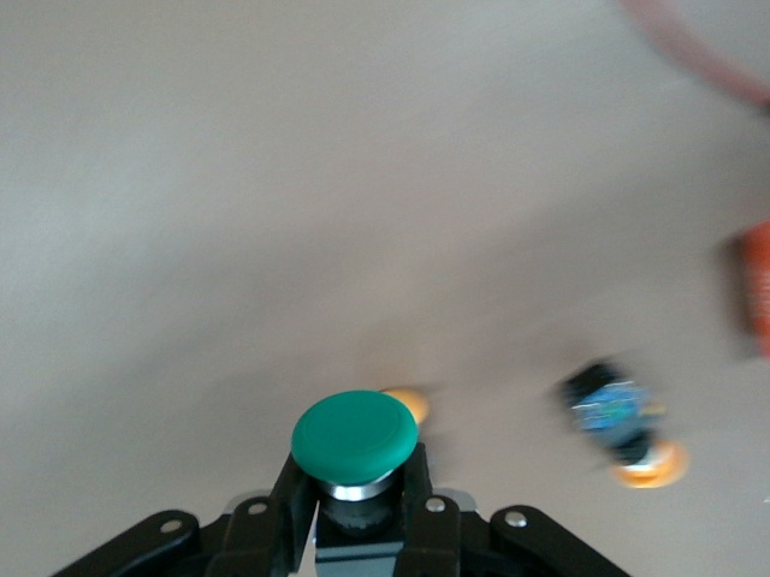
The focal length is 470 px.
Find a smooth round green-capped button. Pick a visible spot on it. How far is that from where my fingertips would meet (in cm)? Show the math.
Where the fingertips would meet: pixel (359, 469), depth ≈ 16.4 cm
Smooth round green-capped button: pixel (354, 435), depth ≈ 13.5 cm
Ahead = object depth - fingertip depth = 13.5 - 16.4 = -2.9 cm
Right of the fingertips ≈ 0.0 cm
Down from the fingertips ≈ -2.1 cm
Total distance = √(ahead² + right² + down²) = √((-2.9)² + 0.0² + (-2.1)²) = 3.6 cm
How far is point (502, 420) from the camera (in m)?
0.304
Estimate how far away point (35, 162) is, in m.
0.237
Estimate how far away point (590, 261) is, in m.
0.272
